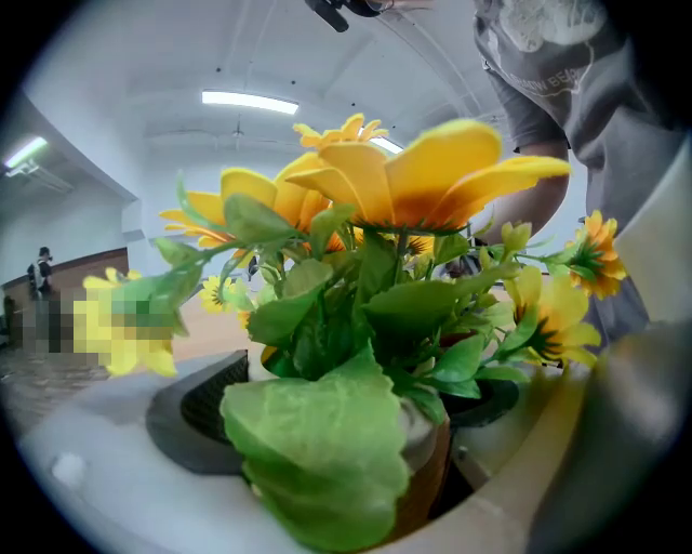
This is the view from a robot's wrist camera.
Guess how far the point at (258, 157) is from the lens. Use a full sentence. Measured from the camera, the point at (258, 157) is 250.7 cm away.
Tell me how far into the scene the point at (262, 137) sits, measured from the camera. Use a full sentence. Relative to the camera, the point at (262, 137) sits at a depth of 218.4 cm.
